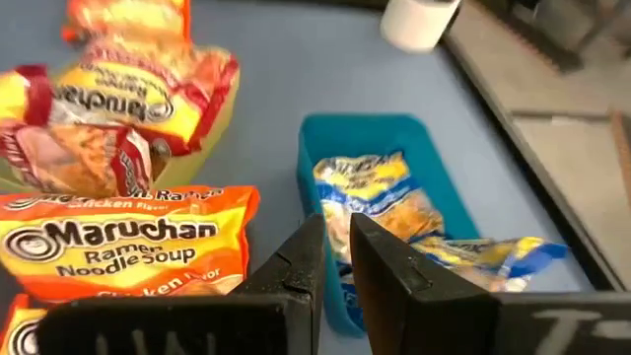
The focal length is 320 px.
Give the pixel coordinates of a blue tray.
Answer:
(315, 157)

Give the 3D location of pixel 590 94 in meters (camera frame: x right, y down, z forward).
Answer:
(2.006, -0.595, 2.306)

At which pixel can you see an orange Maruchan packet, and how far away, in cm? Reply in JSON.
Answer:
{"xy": [117, 242], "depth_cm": 16.0}

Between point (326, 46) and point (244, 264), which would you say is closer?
point (244, 264)

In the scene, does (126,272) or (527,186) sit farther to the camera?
(527,186)

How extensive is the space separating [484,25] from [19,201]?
3.154m

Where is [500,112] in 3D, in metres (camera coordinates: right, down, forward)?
(0.258, -0.088, 0.441)

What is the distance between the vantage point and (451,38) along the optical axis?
522 millimetres

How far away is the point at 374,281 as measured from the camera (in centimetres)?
7.9

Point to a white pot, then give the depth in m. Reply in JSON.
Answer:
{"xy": [419, 20], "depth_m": 0.469}

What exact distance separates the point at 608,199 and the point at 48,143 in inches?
91.39

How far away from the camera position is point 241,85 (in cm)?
38.5

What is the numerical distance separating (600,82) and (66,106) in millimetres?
3312

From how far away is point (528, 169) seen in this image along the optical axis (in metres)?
0.397

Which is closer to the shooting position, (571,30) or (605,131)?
(605,131)

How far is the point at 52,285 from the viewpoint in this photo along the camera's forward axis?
0.159 meters

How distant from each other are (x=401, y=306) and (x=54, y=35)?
479 millimetres

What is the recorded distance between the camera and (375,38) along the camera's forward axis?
50.6 centimetres

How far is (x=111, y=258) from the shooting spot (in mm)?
161

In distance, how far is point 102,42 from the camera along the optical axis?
0.839 ft
